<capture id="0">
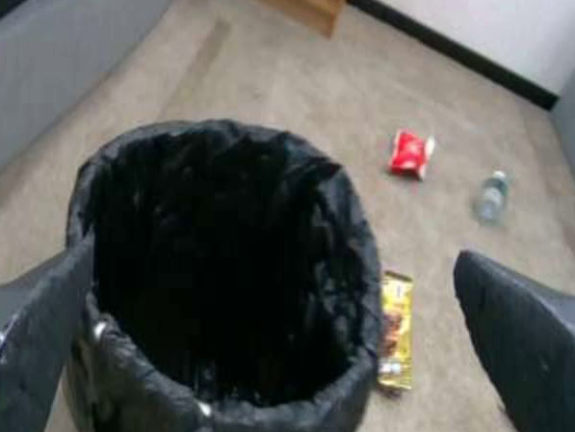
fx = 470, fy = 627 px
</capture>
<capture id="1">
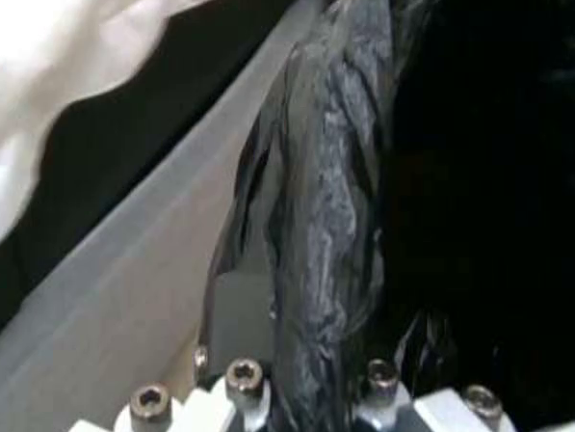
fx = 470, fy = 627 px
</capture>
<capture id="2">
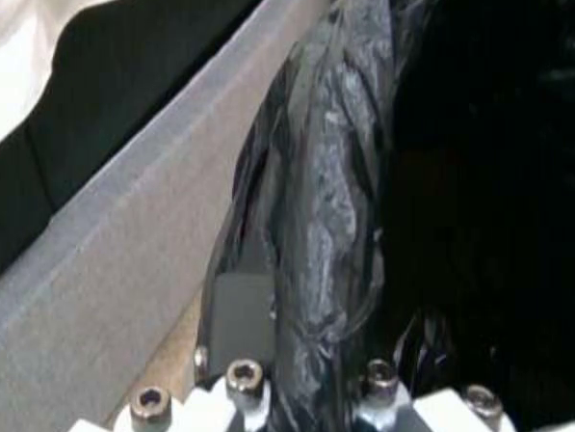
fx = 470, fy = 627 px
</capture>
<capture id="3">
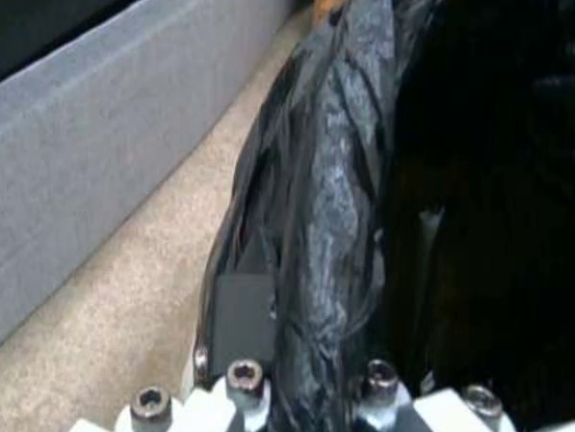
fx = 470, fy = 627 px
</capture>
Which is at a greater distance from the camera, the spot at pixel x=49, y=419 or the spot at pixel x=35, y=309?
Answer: The spot at pixel x=35, y=309
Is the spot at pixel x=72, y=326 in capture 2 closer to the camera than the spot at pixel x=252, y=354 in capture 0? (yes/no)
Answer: Yes
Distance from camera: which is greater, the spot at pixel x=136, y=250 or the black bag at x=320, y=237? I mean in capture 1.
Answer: The spot at pixel x=136, y=250
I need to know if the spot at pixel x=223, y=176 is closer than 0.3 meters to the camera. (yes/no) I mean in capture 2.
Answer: No
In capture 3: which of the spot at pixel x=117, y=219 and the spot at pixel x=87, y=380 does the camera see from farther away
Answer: The spot at pixel x=117, y=219
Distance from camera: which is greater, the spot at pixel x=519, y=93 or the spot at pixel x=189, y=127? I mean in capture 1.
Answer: The spot at pixel x=189, y=127
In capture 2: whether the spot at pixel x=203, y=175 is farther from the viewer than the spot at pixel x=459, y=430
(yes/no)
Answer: Yes
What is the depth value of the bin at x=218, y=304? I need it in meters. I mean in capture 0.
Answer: Roughly 0.541 meters
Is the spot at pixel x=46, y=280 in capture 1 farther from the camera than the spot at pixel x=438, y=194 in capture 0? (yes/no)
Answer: No
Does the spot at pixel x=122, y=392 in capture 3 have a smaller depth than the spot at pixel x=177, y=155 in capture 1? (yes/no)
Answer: Yes
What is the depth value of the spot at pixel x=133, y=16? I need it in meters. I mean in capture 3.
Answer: Roughly 0.544 meters
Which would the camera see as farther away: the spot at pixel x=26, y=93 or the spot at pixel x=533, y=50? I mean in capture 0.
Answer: The spot at pixel x=533, y=50
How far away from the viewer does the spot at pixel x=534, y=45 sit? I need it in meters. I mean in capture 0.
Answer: Roughly 1.730 meters
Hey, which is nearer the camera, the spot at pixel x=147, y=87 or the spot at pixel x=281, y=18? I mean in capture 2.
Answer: The spot at pixel x=147, y=87
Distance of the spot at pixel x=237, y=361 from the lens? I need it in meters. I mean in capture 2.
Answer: Roughly 0.097 meters
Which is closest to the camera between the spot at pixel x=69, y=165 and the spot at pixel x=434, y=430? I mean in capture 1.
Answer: The spot at pixel x=434, y=430
